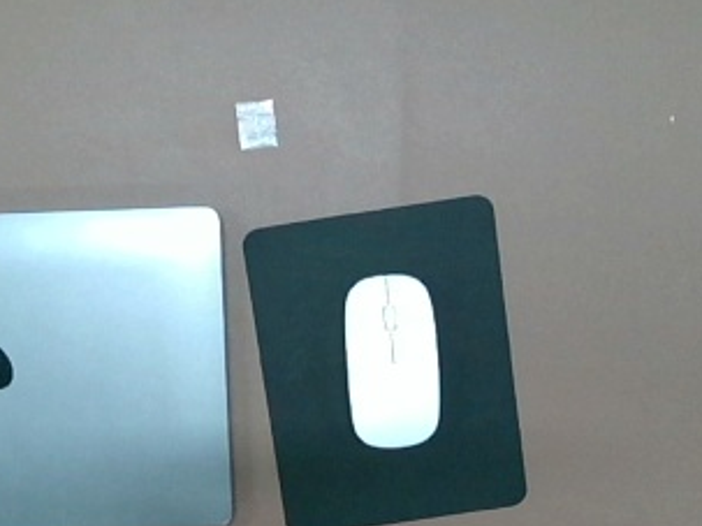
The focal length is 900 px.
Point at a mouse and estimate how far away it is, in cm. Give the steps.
Location: (388, 309)
Edges: (392, 274), (392, 448)
Span in pixels = 448 − 274 = 174 px
Real span ≈ 11.5 cm
Depth = focal length × real span / span in pixels = 900 × 11.5 / 174 = 59.5 cm
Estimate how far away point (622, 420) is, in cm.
59.8
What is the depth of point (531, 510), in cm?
60.7
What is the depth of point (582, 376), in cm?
59.4
